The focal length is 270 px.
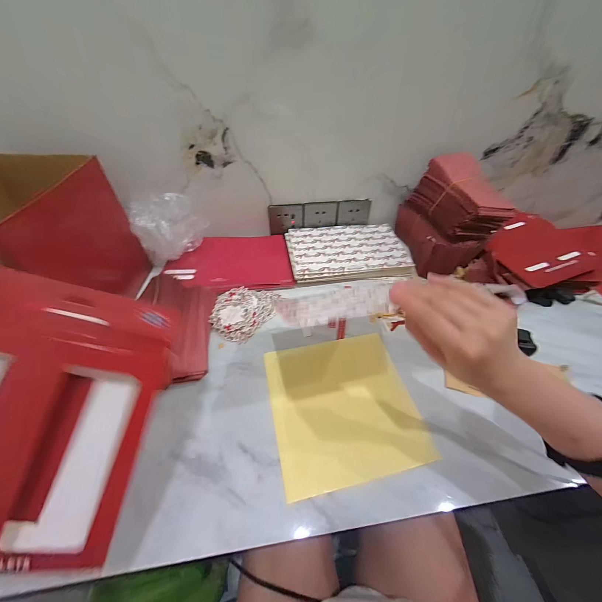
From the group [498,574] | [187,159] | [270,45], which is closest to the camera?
[270,45]

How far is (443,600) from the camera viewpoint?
1.217ft

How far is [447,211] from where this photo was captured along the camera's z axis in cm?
54.9

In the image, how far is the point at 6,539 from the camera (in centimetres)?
22.1

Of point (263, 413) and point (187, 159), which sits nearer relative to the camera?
point (263, 413)

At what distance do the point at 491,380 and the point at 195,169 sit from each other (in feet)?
2.029

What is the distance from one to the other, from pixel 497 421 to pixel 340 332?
27.0cm

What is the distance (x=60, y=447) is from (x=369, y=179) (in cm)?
69.2

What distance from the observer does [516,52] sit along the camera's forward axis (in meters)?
0.481

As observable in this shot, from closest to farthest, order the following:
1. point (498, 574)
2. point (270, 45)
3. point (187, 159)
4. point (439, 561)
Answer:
point (439, 561)
point (270, 45)
point (187, 159)
point (498, 574)

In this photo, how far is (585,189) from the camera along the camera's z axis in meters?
0.737

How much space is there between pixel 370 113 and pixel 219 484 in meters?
0.692

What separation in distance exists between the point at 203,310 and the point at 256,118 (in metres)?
0.391

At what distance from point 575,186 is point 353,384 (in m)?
0.842

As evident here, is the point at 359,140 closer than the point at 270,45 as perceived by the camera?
No

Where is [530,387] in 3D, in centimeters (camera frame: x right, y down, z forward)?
(22.3, 8.4, 26.0)

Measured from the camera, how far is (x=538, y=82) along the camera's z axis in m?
0.522

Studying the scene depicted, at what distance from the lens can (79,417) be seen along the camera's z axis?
0.835ft

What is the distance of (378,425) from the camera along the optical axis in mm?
385

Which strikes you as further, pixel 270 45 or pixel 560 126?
pixel 560 126

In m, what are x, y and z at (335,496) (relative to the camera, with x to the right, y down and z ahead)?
(0.042, 0.240, 0.328)

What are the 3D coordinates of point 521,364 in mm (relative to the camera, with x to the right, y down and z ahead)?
(212, 62, 258)

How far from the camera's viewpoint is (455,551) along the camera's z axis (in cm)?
38.2
